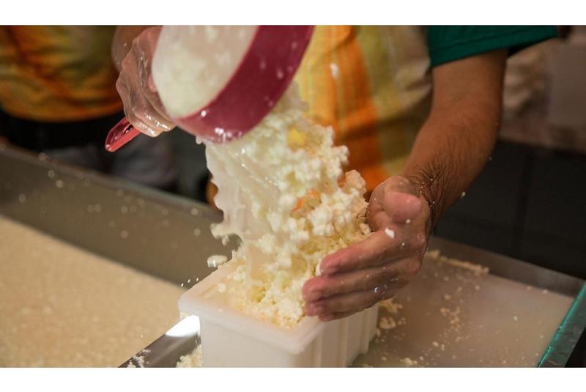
### What's the distance to the white plastic container from the camera position?
~89.1 centimetres.

### Quick check: how far is the point at (246, 196) from the white plastic container seen at (269, 337)?
~13.9 centimetres.

### Say which is more distant from the camera: the point at (246, 196) or the point at (264, 42).
The point at (246, 196).

### Quick one: depth of the point at (313, 168)?
~86.5 centimetres.

### Depth to the point at (513, 283), please.
~119.7 centimetres.

### How long would a straight line from the point at (313, 168) to the point at (264, 42) be?
~13.8 centimetres.

